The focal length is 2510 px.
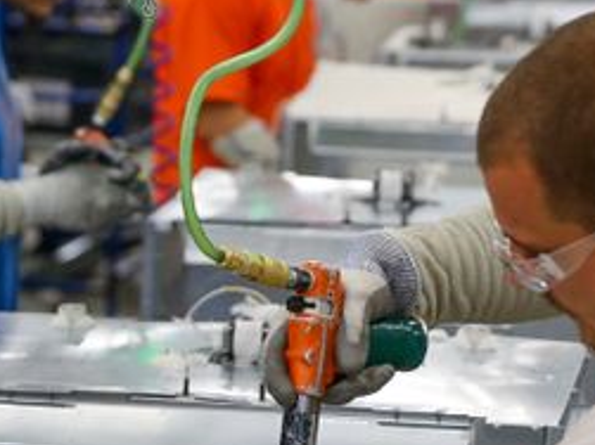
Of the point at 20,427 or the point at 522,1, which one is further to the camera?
the point at 522,1

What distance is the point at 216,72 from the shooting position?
7.28 ft

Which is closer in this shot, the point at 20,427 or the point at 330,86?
the point at 20,427

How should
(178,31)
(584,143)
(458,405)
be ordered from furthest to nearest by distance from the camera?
1. (178,31)
2. (458,405)
3. (584,143)

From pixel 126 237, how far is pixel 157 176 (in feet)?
8.85

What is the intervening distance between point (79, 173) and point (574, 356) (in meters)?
1.23

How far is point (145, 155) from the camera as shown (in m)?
6.44

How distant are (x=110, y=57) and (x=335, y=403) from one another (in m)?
4.96

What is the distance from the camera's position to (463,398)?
2.85 m

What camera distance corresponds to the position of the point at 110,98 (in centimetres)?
385

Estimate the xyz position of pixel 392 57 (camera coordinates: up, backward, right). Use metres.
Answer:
(0.40, -6.20, 0.23)

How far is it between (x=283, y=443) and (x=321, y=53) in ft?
14.9

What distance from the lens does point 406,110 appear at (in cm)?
502

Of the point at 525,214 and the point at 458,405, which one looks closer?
the point at 525,214

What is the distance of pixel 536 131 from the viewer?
6.62 feet

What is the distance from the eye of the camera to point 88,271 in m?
7.76

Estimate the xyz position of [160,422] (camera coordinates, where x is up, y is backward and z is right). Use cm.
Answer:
(-22, -281, -15)

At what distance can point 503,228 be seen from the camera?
208cm

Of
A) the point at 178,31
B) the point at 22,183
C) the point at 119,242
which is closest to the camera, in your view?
the point at 22,183

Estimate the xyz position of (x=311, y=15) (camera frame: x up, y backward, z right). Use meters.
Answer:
(0.52, -6.27, 0.03)

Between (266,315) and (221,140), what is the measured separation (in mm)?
2234

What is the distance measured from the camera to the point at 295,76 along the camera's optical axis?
570 cm

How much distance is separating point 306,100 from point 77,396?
2.34 metres
